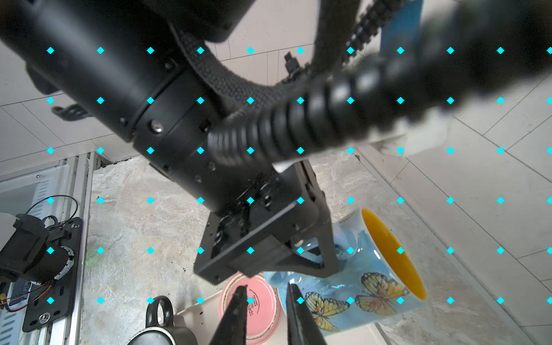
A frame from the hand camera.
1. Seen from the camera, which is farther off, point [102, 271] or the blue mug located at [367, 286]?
point [102, 271]
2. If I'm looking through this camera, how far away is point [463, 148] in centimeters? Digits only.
36.5
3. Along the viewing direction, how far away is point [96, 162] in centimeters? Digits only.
56.1
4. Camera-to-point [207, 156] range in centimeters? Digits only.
8.5
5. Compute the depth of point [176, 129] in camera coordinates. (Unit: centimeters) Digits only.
7.8
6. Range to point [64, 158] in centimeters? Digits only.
55.5
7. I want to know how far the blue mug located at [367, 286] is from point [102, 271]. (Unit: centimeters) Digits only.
49.0
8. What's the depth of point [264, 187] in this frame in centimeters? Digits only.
9.6
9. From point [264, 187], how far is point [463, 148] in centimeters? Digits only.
46.7
